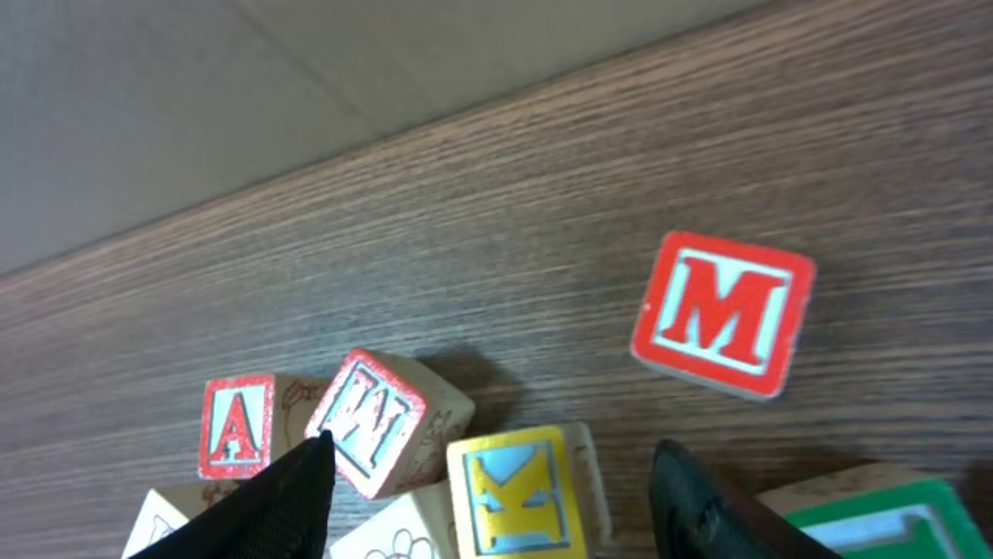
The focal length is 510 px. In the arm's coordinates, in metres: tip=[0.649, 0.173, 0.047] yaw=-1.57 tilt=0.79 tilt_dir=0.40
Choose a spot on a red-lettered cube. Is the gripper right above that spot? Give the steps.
Red-lettered cube: pixel (730, 288)
Where the gripper would land: (531, 456)
Error right in the picture: about 0.047 m
Error up in the picture: about 0.036 m
Picture right, in the arm's axes = (cos(yaw), sin(yaw)) = (cos(-1.57), sin(-1.57)) = (0.001, -1.000)
Picture up, in the arm's axes = (-sin(yaw), cos(yaw)) = (1.000, 0.001)
Move = error right * picture right + error up * picture up = 0.047 * (0.001, -1.000) + 0.036 * (1.000, 0.001) = (0.036, -0.047) m
Goal = tip + move = (0.649, 0.173) + (0.036, -0.047) = (0.685, 0.126) m
Distance to move = sqrt(0.036^2 + (-0.047)^2) = 0.059 m
Lined up (within 0.02 m)? 0.059 >= 0.02, so no
